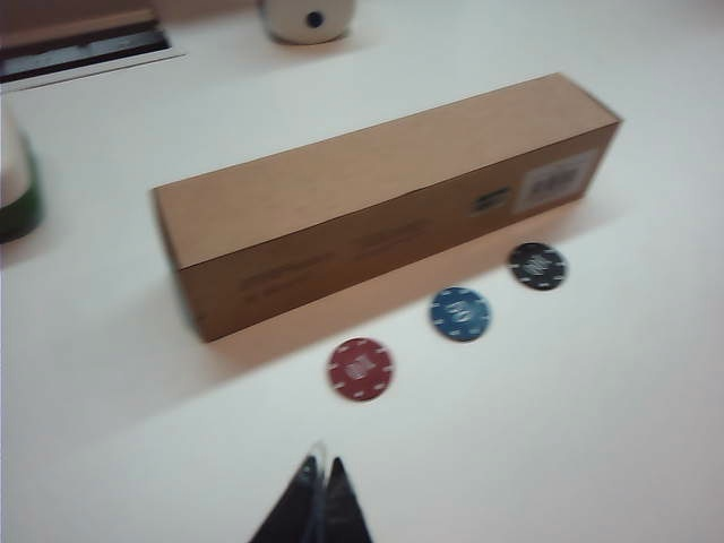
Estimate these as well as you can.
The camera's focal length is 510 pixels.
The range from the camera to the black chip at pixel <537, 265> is 35 centimetres.
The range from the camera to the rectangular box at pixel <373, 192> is 29 centimetres.
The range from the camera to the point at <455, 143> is 32 centimetres.
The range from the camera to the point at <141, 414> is 28 centimetres.
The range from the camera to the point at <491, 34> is 53 centimetres.
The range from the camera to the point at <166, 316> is 31 centimetres.
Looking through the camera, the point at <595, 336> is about 32 centimetres away.
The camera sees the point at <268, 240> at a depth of 27 centimetres.
